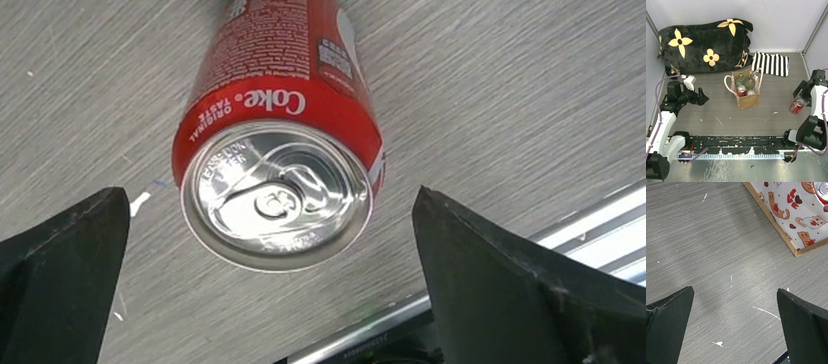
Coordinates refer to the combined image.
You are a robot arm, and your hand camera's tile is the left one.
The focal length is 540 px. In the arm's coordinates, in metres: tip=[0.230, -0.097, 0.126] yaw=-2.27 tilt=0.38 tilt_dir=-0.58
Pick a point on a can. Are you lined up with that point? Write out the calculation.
Can: pixel (278, 128)
Going straight down, the gripper lands at: (269, 193)
Error right in the picture: about 0.002 m
Error up in the picture: about 0.019 m
Picture right, in the arm's axes = (cos(yaw), sin(yaw)) = (cos(-2.27), sin(-2.27)) = (-0.644, -0.765)
Picture up, in the arm's axes = (-sin(yaw), cos(yaw)) = (0.765, -0.644)
Move = error right * picture right + error up * picture up = 0.002 * (-0.644, -0.765) + 0.019 * (0.765, -0.644) = (0.013, -0.014) m
Goal = tip + move = (0.230, -0.097) + (0.013, -0.014) = (0.243, -0.111) m
Length of the move = sqrt(0.013^2 + (-0.014)^2) = 0.019 m
Lined up (within 0.02 m)? 0.019 < 0.02, so yes
